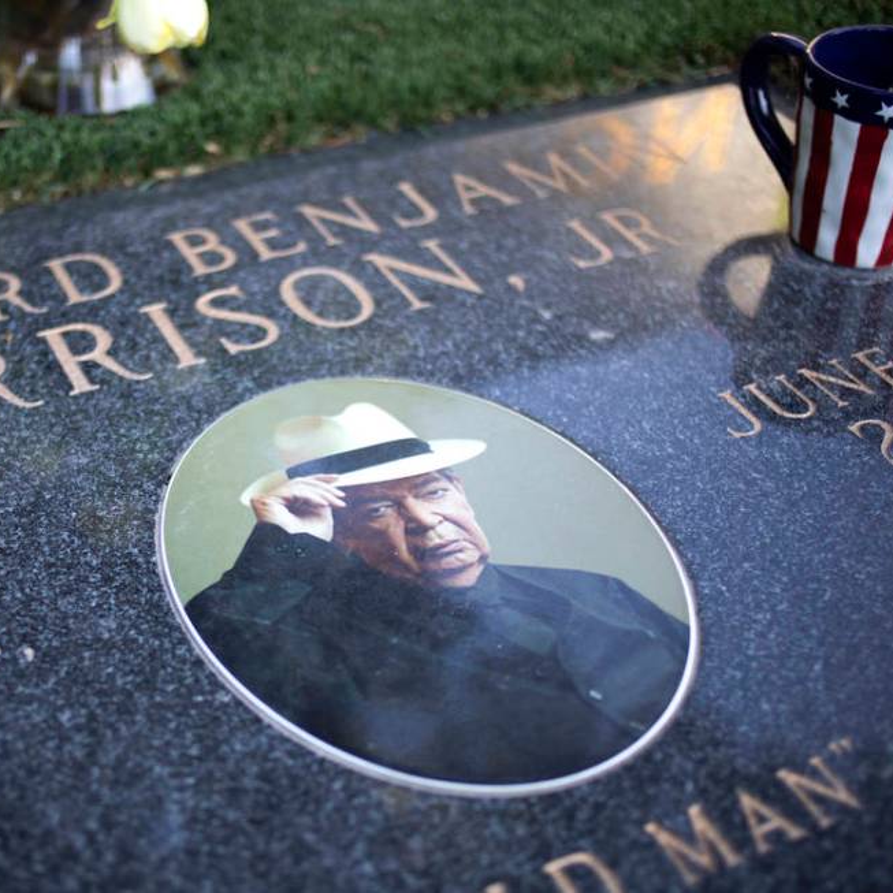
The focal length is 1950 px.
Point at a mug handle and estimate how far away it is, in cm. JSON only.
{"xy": [762, 99], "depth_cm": 95.2}
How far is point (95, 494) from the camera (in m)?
0.814
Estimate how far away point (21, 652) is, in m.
0.748
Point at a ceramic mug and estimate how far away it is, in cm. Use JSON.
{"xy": [866, 134], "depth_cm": 87.5}
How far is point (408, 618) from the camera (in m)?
0.758
